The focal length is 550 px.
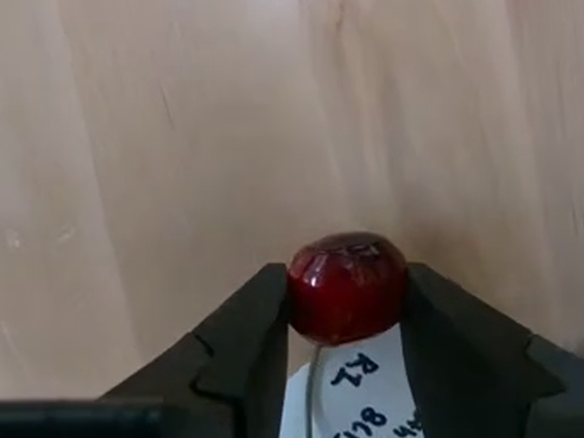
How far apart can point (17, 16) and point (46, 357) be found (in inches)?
2.68

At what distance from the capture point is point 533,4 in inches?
4.50

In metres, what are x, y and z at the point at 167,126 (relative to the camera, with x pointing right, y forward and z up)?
(-0.025, 0.111, 0.019)

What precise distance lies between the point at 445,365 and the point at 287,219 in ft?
0.151

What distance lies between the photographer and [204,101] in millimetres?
111

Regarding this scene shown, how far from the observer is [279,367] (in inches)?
3.43

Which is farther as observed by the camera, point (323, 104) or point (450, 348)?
point (323, 104)

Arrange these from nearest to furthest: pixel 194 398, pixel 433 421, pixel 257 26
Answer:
pixel 194 398
pixel 433 421
pixel 257 26

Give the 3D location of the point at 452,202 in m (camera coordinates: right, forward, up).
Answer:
(0.034, 0.117, 0.004)

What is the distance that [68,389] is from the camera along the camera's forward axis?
114 millimetres

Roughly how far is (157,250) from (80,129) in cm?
2.8

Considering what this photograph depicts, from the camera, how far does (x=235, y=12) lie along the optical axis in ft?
0.359

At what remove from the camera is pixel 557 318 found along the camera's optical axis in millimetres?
121

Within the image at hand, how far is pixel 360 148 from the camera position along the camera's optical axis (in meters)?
0.114

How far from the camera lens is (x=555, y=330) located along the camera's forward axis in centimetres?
12.1

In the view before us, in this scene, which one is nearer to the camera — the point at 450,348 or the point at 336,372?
the point at 450,348

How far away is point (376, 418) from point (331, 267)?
4.0cm

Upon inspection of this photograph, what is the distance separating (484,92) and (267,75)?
0.046m

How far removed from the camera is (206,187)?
0.112m

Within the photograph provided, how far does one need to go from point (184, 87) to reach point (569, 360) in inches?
3.26

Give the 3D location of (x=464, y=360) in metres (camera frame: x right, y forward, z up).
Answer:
(0.023, 0.074, -0.019)

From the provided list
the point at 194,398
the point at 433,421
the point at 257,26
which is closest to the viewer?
the point at 194,398

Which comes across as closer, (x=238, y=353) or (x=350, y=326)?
(x=238, y=353)
